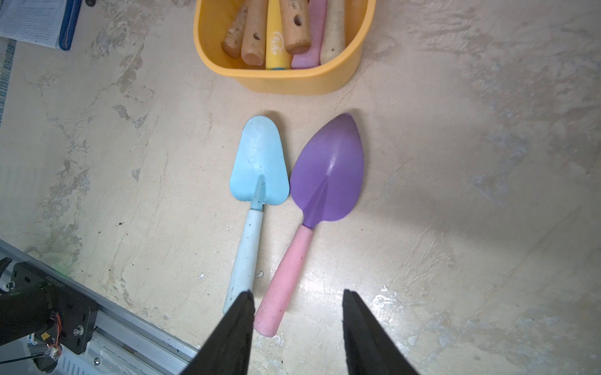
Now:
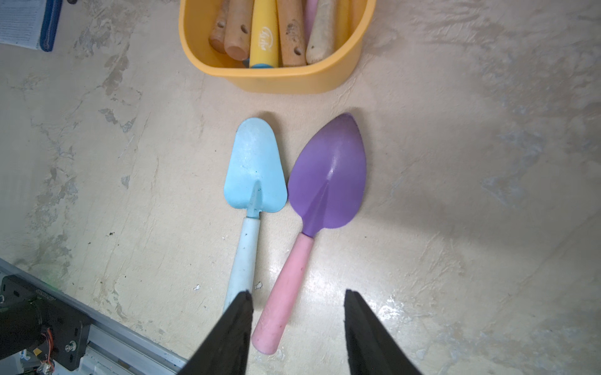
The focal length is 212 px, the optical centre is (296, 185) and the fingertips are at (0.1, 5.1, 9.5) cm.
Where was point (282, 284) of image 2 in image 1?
[283, 272]
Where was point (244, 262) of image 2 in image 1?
[248, 251]
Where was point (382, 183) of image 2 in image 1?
[379, 179]
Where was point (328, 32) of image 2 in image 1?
[331, 38]
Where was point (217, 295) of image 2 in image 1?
[221, 283]
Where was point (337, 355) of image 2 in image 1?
[333, 341]
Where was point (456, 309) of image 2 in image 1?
[445, 298]
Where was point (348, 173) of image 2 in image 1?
[346, 169]
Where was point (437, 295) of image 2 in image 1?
[428, 285]
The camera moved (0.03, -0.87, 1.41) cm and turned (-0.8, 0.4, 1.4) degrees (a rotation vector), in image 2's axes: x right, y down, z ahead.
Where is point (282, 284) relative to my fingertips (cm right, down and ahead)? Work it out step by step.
Same point in image 1: (283, 272)
Lens distortion: small
With the camera's turn undone = (283, 272) rotated by (0.8, -0.4, -1.4) degrees = (284, 269)
Shift in y = 269 - 284 = -15 px
Pixels from centre = 269 - 185 = 84 px
Depth = (focal length × move down - pixels from centre × move ahead) / shift = (212 × (-0.87) - 84 × 1.41) / (-15) = (-184.44 - 118.44) / (-15) = -302.88 / (-15) = 20.2 cm
Right of the camera ≈ -1.3 cm
Down from the camera ≈ 8.8 cm
From the fingertips = (right, down, depth) - fingertips = (-1.3, 8.8, 20.2) - (0.1, 5.1, 9.5) = (-1.4, 3.7, 10.7) cm
Would closing now pinch that exact spot? no
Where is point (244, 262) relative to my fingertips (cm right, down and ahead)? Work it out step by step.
Same point in image 1: (248, 251)
Lens distortion: small
With the camera's turn undone = (248, 251) rotated by (0.8, -0.4, -1.4) degrees = (248, 249)
Shift in y = 249 - 262 = -13 px
Pixels from centre = 249 - 185 = 64 px
Depth = (focal length × move down - pixels from centre × move ahead) / shift = (212 × (-0.87) - 64 × 1.41) / (-13) = (-184.44 - 90.24) / (-13) = -274.68 / (-13) = 21.1 cm
Right of the camera ≈ -5.2 cm
Down from the camera ≈ 7.2 cm
From the fingertips = (right, down, depth) - fingertips = (-5.2, 7.2, 21.1) - (0.1, 5.1, 9.5) = (-5.3, 2.1, 11.6) cm
Would closing now pinch that exact spot? no
